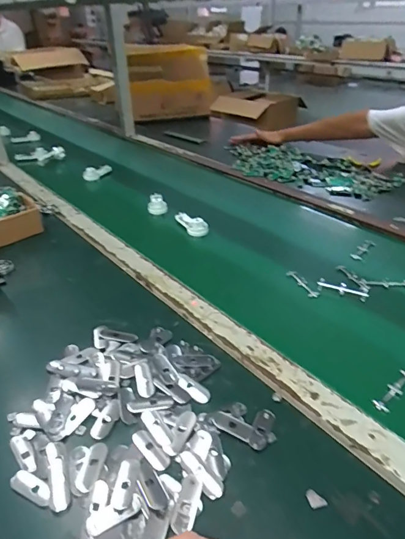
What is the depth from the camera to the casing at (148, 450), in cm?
41.3
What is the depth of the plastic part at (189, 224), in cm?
83.0
